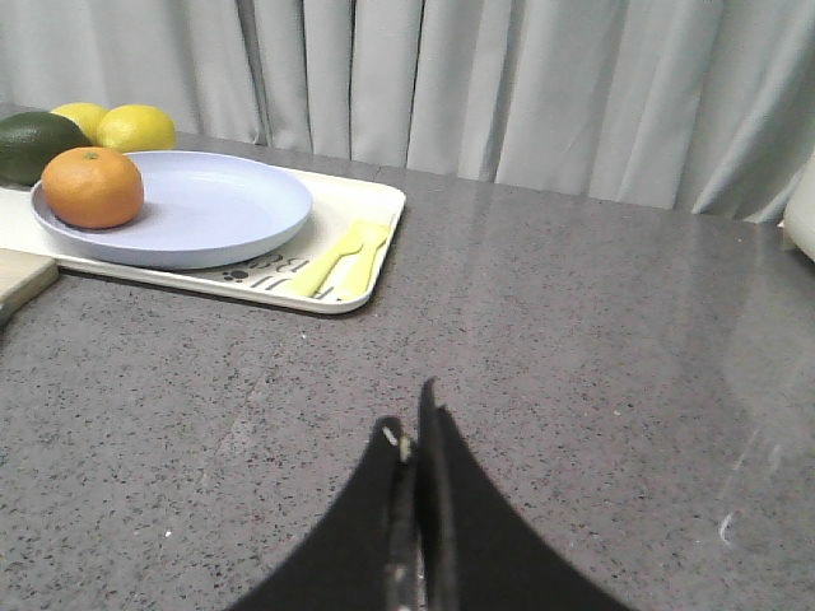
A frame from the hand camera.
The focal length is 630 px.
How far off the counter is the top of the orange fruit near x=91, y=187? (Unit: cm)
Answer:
6.2 cm.
